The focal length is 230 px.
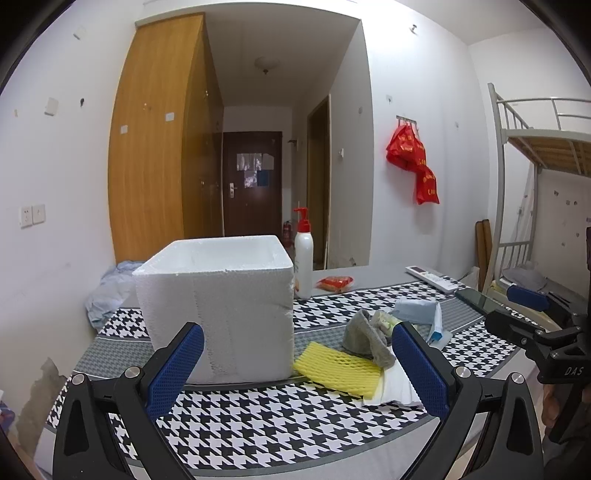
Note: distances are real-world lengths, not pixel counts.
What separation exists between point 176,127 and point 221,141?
2596mm

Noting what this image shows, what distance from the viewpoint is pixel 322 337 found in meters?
0.368

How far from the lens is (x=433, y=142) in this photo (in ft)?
4.739

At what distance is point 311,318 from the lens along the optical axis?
431 mm

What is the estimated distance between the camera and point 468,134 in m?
1.508

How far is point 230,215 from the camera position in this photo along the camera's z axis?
379.7cm

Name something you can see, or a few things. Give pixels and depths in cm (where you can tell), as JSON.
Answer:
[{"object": "white pump bottle", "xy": [304, 262], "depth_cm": 48.1}, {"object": "light blue face mask", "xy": [416, 310], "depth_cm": 38.3}, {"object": "metal bunk bed", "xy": [532, 155]}, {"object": "white foam box", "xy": [218, 307], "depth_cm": 22.2}, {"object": "grey sock", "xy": [366, 338], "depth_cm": 29.9}, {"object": "yellow foam net", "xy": [338, 367]}]

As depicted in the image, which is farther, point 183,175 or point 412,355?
point 183,175

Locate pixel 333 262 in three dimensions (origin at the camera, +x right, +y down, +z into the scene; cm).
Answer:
(36.0, 5.5, 226.5)

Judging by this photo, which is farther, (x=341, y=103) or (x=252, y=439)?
(x=341, y=103)

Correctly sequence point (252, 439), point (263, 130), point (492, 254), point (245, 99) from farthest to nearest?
point (263, 130)
point (245, 99)
point (492, 254)
point (252, 439)

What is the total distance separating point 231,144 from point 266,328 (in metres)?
3.952

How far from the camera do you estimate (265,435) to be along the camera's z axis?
0.187m

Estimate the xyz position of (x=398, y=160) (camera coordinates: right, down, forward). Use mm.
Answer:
(697, -664, 1363)

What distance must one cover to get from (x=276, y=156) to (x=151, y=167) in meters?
2.839

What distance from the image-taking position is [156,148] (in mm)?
1143

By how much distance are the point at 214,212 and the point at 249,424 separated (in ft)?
9.698

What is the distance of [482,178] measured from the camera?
5.512 feet
